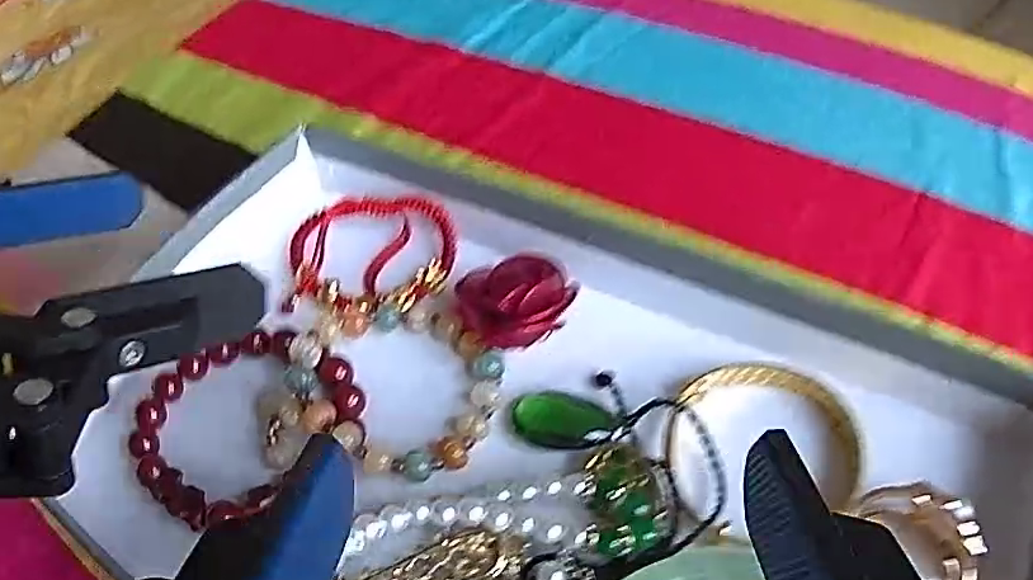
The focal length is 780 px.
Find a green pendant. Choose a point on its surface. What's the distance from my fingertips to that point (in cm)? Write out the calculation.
Where the fingertips would meet: at (558, 473), depth ≈ 12.9 cm
Green pendant: at (542, 418), depth ≈ 22.5 cm
Forward = object depth − fingertip depth = 22.5 − 12.9 = 9.6 cm
Right of the fingertips ≈ -0.4 cm
Down from the fingertips ≈ 1.0 cm
Total distance = √(forward² + right² + down²) = √(9.6² + (-0.4)² + 1.0²) = 9.7 cm
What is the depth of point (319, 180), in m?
0.301
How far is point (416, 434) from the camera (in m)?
0.230
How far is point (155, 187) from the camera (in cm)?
32.9
